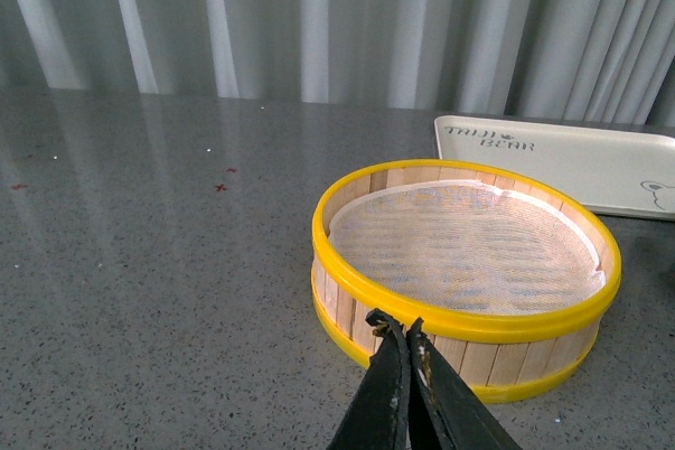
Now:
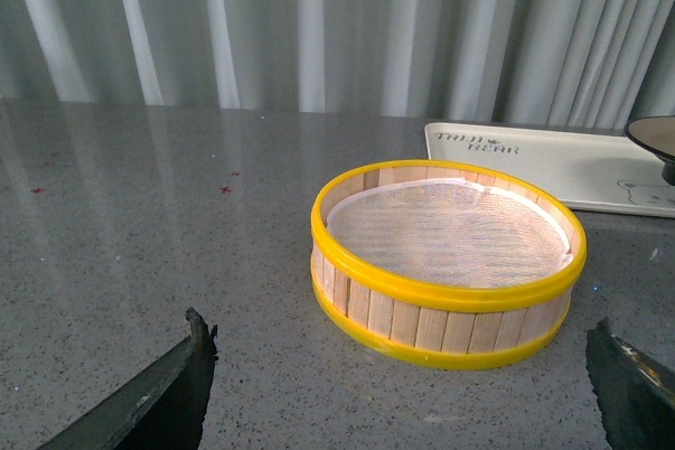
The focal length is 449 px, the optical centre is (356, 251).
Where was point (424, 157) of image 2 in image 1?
[435, 154]
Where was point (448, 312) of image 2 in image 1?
[467, 342]
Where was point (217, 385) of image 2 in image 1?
[204, 420]
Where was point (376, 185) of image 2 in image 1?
[384, 186]
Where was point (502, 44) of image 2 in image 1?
[518, 32]
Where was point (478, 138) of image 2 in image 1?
[491, 132]
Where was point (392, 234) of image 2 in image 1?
[401, 243]
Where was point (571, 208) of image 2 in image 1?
[596, 214]
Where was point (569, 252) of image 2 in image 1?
[599, 268]
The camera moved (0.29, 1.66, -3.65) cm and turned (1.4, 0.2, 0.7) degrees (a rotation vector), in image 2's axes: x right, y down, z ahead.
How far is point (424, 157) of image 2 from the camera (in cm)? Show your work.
Match in image 1: (435, 154)
Lens distortion: small
Without the rotation = (435, 154) rotated by (-1.4, -0.2, -0.7) degrees = (432, 165)
Disparity in x = 432 - 424 = 8 px, too small to triangulate
Depth by eye ≈ 65.0 cm
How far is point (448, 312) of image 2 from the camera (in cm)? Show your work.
Match in image 1: (467, 342)
Lens distortion: small
Without the rotation = (467, 342) rotated by (-1.4, -0.2, -0.7) degrees = (467, 352)
Disparity in y = 352 - 312 = 40 px
Pixels from centre = 352 - 251 = 101 px
Depth = (focal length · move down - pixels from centre · move ahead) / disparity = (449 · 1.66 - 101 · (-3.65)) / 40 = (745.34 - (-368.65)) / 40 = 1113.99 / 40 = 27.8 cm
